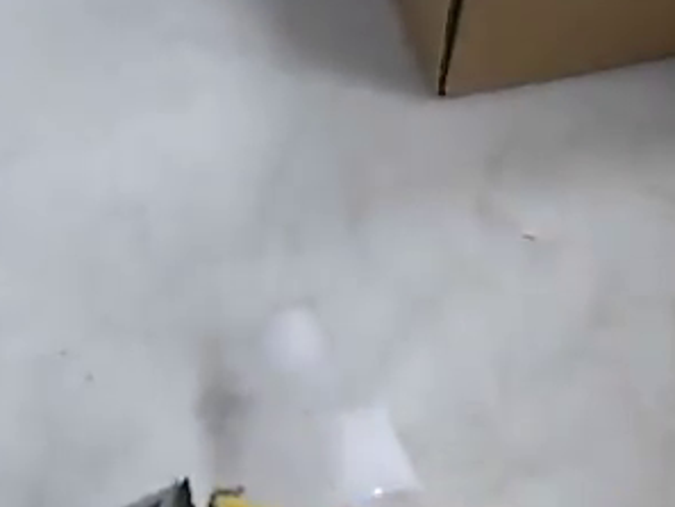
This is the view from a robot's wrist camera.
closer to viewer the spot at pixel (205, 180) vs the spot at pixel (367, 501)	The spot at pixel (367, 501).
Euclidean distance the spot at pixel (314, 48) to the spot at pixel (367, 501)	107 mm.
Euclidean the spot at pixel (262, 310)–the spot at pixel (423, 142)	54 mm.
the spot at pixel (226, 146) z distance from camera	221 mm.
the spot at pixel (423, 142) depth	224 mm.
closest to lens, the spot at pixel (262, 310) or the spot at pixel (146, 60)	The spot at pixel (262, 310).
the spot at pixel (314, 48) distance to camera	236 mm.
